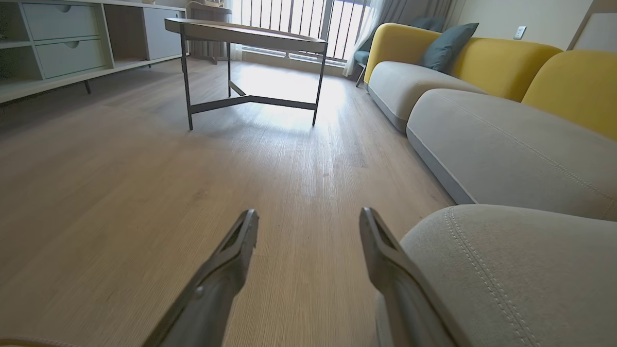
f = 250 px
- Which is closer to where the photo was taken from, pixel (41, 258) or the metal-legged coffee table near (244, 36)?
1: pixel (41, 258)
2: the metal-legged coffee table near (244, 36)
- 1
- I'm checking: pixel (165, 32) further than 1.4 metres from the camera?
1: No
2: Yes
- 2
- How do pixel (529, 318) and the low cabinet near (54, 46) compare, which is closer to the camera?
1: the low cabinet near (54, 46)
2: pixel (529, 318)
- 2
